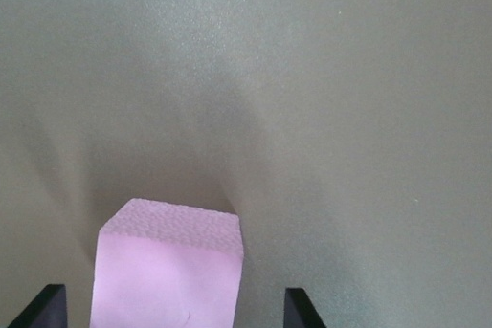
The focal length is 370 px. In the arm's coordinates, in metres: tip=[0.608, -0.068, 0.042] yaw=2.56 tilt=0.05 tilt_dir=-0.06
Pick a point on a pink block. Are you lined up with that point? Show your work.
Pink block: at (169, 260)
Where the gripper would land: (175, 306)
Gap right in the image ≈ 0.000 m
Gap up in the image ≈ 0.026 m
Image right, in the arm's axes = (cos(yaw), sin(yaw)) = (cos(2.56), sin(2.56)) = (-0.836, 0.549)
Image up, in the arm's axes = (-sin(yaw), cos(yaw)) = (-0.549, -0.836)
Move = gap right × image right + gap up × image up = 0.000 × (-0.836, 0.549) + 0.026 × (-0.549, -0.836) = (-0.014, -0.022) m
New position = tip + move = (0.608, -0.068) + (-0.014, -0.022) = (0.594, -0.090) m
Distance to move = √((-0.014)² + (-0.022)²) = 0.026 m
Lined up (within 0.02 m)? 0.026 ≥ 0.02, so no
